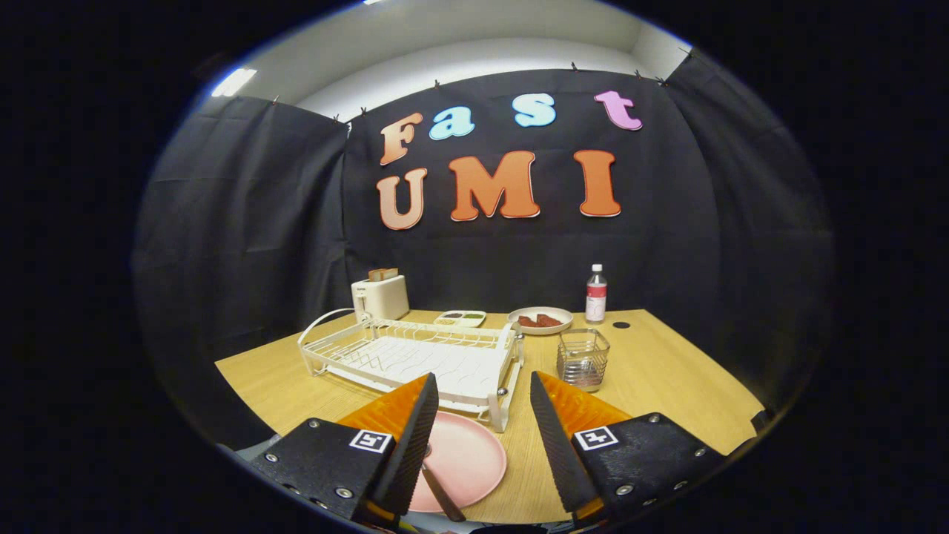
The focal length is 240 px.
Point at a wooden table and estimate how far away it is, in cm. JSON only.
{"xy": [667, 386], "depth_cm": 28.0}
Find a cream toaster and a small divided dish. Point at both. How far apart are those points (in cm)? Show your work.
Cream toaster: pixel (380, 295), depth ≈ 67.2 cm
Small divided dish: pixel (461, 317), depth ≈ 74.7 cm
Difference in the image plane ≈ 24.9 cm
Depth difference = 74.7 - 67.2 = 7.5 cm
Total distance = √(difference in the image plane² + depth difference²) = √(24.9² + 7.5²) = 26.0 cm
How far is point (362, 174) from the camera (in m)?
0.995
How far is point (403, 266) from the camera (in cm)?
100.5
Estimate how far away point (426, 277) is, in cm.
98.0
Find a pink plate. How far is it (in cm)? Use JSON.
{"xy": [467, 456], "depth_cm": 20.3}
